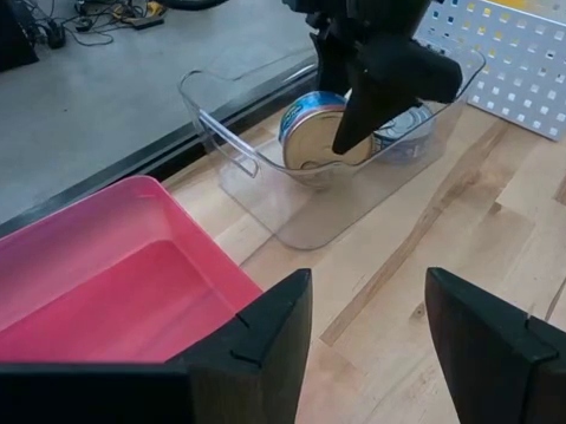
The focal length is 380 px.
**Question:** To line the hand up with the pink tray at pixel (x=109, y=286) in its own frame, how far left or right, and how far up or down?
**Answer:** left 19.4 cm and down 10.4 cm

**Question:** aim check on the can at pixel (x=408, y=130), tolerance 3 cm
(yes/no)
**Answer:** no

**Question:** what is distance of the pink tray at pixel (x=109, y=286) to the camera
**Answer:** 30.7 cm

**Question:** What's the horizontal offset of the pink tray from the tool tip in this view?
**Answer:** left 19.4 cm

